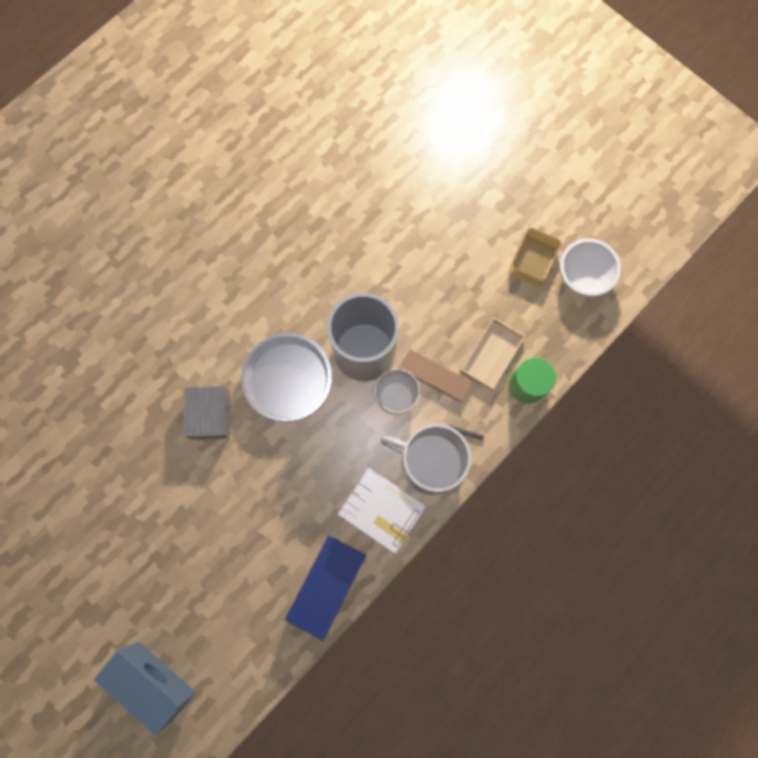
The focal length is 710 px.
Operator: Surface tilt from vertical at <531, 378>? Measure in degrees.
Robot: 90°
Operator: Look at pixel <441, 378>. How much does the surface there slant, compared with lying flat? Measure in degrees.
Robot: 0°
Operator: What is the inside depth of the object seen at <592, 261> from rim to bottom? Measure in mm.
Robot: 39 mm
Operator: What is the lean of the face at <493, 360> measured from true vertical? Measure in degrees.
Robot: 90°
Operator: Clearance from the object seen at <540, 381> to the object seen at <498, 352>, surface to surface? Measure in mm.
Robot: 13 mm
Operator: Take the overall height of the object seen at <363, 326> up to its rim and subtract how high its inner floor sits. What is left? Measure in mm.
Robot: 127 mm
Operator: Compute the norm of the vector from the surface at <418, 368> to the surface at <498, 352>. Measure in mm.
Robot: 125 mm
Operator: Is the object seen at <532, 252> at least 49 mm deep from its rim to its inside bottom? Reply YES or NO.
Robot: NO
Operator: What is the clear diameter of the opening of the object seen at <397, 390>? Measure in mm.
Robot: 60 mm
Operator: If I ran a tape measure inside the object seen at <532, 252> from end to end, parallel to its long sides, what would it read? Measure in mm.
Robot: 70 mm
